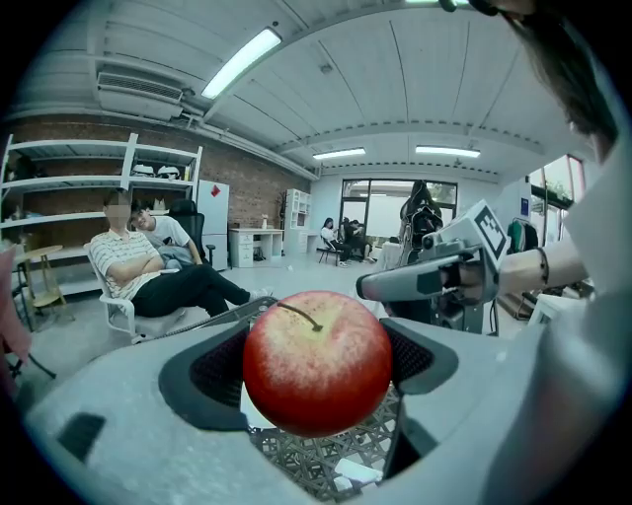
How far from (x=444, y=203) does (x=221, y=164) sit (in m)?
5.536

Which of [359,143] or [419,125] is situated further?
[359,143]

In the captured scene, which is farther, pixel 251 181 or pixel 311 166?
pixel 311 166

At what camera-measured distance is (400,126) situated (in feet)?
6.221

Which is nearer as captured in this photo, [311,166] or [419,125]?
[419,125]

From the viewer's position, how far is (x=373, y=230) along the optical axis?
4.537m

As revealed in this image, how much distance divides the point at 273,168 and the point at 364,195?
9.429 ft

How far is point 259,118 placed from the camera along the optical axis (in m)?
2.140

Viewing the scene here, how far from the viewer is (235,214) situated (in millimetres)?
2946

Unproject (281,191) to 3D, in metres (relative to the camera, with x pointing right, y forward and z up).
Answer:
(-0.946, 3.975, 1.617)

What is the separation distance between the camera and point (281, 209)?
161.36 inches

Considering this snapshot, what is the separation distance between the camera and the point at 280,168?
3779mm

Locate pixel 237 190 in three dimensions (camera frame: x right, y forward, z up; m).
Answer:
(-1.680, 2.871, 1.260)

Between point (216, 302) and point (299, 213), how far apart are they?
4002 millimetres

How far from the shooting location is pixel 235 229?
2617 mm

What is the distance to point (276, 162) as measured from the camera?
346.5 centimetres

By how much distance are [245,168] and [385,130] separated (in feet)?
9.588

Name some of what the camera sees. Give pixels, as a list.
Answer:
- apple (318, 362)
